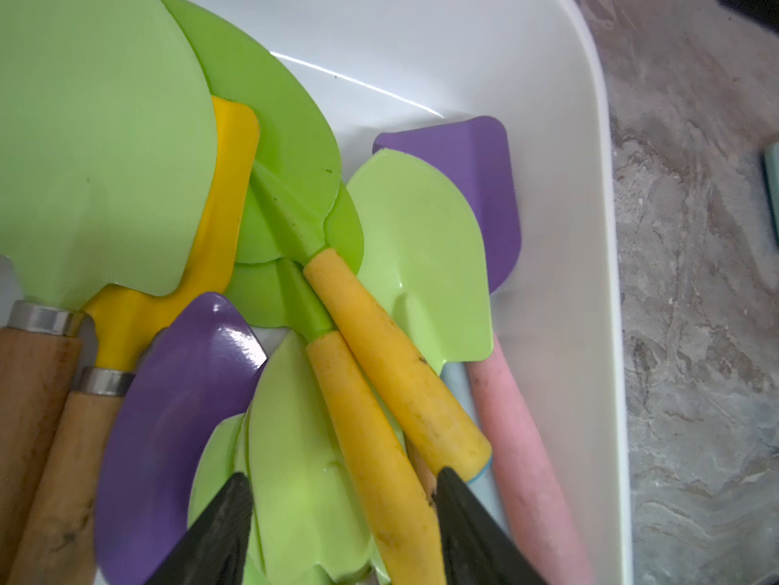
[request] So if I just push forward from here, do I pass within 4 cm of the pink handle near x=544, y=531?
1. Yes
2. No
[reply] 2.
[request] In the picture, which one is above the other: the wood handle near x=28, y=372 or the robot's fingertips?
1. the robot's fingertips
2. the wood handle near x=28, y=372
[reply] 2.
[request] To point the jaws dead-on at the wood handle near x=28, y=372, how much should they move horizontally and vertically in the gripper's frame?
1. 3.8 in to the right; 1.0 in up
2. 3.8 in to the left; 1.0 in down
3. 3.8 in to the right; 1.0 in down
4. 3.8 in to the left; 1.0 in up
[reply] 4.
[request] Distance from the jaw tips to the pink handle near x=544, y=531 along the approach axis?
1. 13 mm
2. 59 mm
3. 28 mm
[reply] 1.
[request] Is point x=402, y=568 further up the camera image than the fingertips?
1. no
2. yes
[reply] 1.
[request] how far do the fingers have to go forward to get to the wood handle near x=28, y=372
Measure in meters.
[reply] 0.017 m
